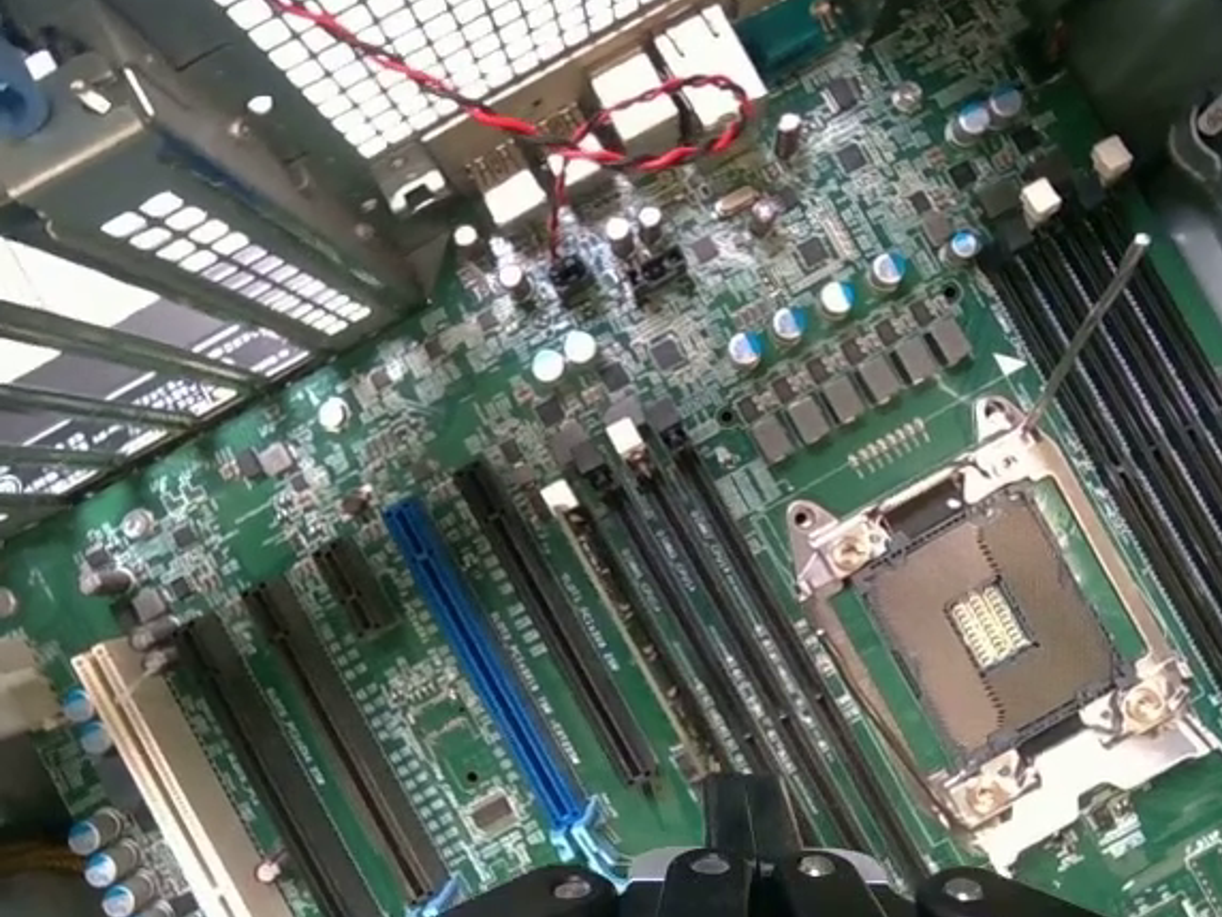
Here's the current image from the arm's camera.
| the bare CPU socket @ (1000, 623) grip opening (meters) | 0.049 |
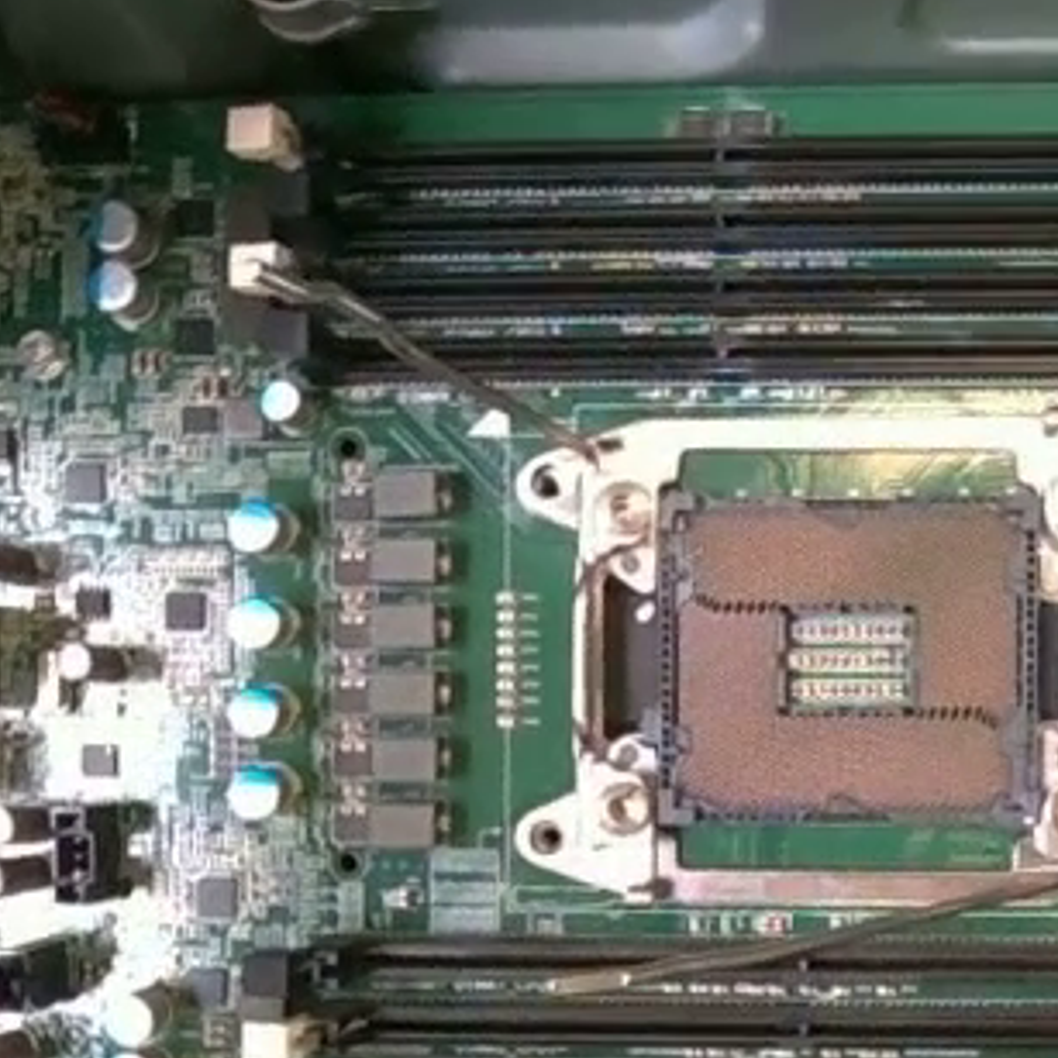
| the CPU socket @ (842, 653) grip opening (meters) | 0.058 |
